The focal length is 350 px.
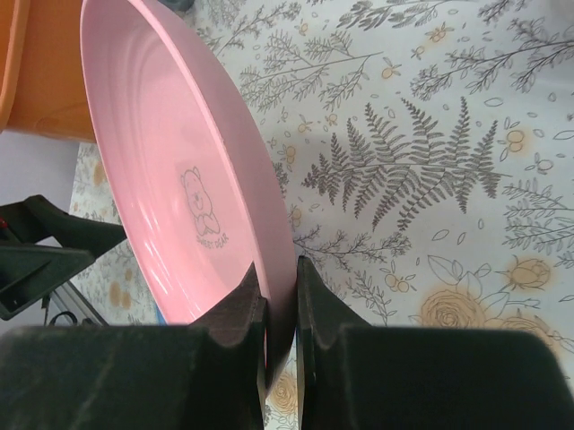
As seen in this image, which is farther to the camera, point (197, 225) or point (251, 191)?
point (197, 225)

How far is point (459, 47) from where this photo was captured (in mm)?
239

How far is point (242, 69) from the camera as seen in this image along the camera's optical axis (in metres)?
0.39

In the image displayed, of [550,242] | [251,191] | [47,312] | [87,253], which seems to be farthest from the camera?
[47,312]

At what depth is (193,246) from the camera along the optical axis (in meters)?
0.22

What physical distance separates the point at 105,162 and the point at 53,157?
572 mm

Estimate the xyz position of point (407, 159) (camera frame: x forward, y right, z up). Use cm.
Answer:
(25.9, 8.9, 4.3)

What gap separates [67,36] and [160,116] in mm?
333

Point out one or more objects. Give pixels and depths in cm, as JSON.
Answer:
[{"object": "pink plate", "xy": [171, 161], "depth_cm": 20.7}]

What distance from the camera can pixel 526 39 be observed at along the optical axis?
0.21 metres

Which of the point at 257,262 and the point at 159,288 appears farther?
the point at 159,288

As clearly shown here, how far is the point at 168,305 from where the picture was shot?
23.9 centimetres

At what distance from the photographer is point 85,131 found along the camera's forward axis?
485 millimetres

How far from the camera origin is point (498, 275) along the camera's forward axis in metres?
0.22

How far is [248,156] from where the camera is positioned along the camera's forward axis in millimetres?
98

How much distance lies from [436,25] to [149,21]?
0.738ft

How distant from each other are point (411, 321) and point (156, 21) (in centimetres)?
23.6

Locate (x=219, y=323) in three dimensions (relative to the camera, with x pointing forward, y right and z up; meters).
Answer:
(0.078, -0.015, -0.023)
